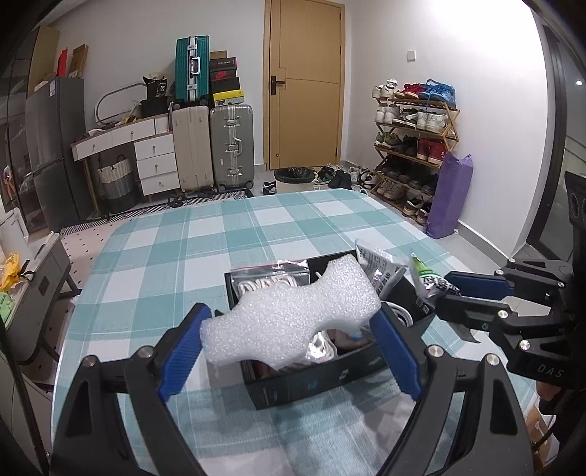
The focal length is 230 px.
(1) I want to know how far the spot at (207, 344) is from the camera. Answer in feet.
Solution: 0.3 feet.
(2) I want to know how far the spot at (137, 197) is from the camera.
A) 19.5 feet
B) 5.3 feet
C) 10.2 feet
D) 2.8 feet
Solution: B)
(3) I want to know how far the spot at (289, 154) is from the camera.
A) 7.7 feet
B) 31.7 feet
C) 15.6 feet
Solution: A)
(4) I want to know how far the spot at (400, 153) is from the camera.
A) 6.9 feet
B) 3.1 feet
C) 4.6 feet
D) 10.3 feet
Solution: C)
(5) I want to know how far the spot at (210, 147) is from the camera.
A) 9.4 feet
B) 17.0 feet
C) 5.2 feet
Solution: C)
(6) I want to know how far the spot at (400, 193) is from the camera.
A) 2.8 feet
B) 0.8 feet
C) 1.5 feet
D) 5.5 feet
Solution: D)
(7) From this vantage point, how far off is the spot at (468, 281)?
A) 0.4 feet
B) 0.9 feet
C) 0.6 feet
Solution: A)
